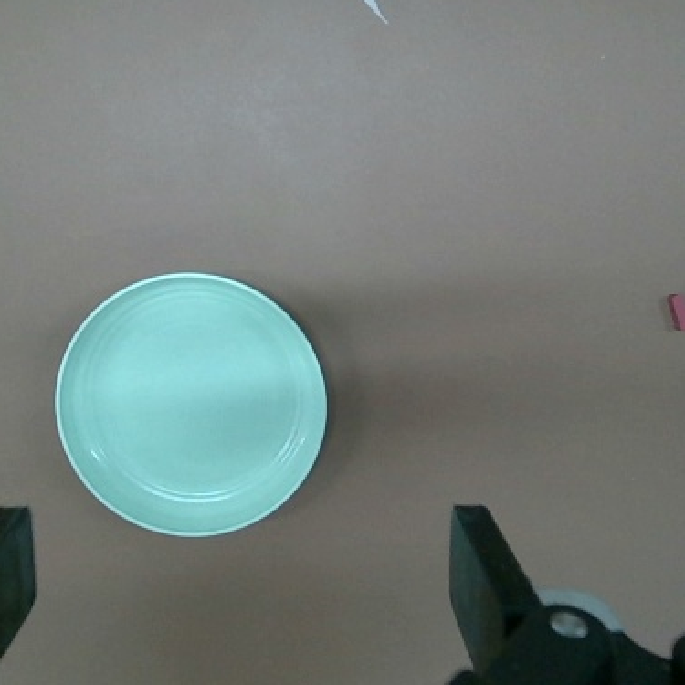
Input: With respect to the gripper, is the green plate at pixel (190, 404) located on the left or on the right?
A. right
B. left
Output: B
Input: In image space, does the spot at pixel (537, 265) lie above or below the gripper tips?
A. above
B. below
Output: A
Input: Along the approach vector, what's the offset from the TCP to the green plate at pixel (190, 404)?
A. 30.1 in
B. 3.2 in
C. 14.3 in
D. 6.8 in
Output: C
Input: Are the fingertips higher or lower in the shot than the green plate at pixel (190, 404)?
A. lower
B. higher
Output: A
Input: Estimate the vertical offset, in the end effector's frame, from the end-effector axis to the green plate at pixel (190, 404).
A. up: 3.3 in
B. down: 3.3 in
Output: B
